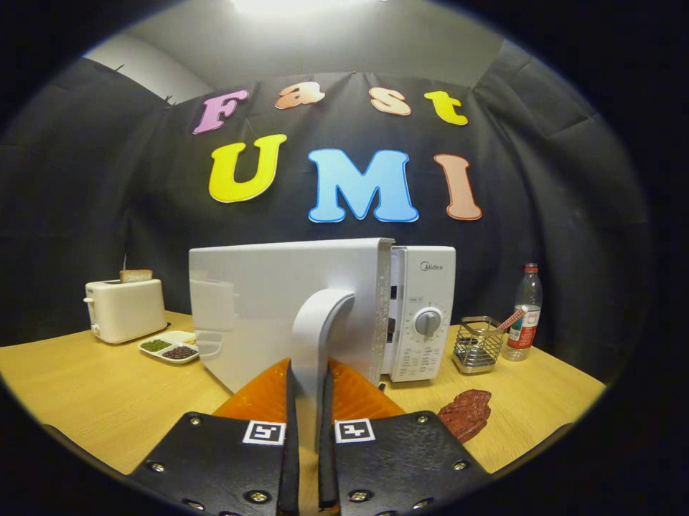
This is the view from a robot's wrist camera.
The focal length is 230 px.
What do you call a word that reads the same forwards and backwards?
It is called a palindrome.
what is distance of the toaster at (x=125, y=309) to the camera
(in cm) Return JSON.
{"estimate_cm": 35}
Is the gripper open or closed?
The gripper is closed around a white handle.
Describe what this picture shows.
A gripper with orange and black fingers holds the handle of a white microwave's partly open door on a wooden table, with a toaster, a small divided dish, a wire basket, a bottle and a reddish-brown item nearby, and colourful letters on a black curtain behind.
